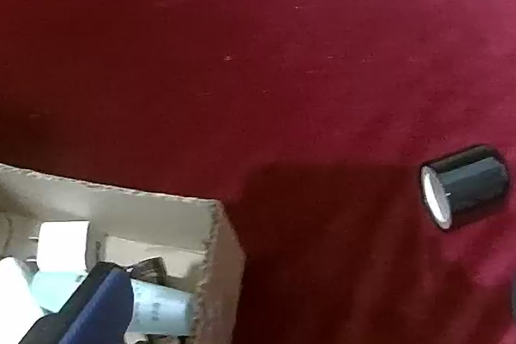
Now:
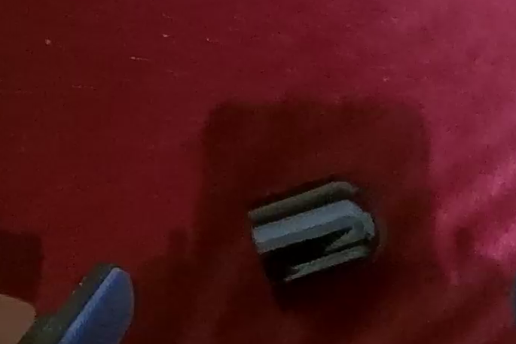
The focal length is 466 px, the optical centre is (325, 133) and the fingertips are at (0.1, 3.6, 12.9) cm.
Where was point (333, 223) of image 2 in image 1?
[477, 175]
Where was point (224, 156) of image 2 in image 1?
[373, 144]
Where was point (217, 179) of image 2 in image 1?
[367, 160]
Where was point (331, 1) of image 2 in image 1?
[445, 35]
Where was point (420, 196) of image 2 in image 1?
[512, 169]
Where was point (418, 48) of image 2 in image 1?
[509, 68]
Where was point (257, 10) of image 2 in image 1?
[394, 40]
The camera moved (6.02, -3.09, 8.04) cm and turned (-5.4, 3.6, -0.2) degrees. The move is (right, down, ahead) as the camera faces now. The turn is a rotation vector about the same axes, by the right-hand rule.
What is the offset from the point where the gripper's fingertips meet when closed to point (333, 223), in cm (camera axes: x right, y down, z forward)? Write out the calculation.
Same point in image 1: (477, 175)
Lens distortion: too large to triangulate
Depth ~ 14.1 cm
Right of the camera = (x - centre x) * depth / focal length = (333 - 325) * 14.1 / 466 = 0.2 cm
Down from the camera = (y - centre y) * depth / focal length = (223 - 133) * 14.1 / 466 = 2.7 cm
From the fingertips = (right, down, depth) - fingertips = (0.2, 2.7, 14.1) - (0.1, 3.6, 12.9) = (0.1, -0.9, 1.2) cm
Between the fingers? maybe
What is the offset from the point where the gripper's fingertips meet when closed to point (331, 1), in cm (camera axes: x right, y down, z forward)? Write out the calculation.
Same point in image 1: (445, 35)
Lens distortion: too large to triangulate
Depth ~ 22.2 cm
Right of the camera = (x - centre x) * depth / focal length = (331 - 325) * 22.2 / 466 = 0.3 cm
Down from the camera = (y - centre y) * depth / focal length = (1 - 133) * 22.2 / 466 = -6.3 cm
From the fingertips = (right, down, depth) - fingertips = (0.3, -6.3, 22.2) - (0.1, 3.6, 12.9) = (0.2, -9.9, 9.3) cm
Between the fingers? no
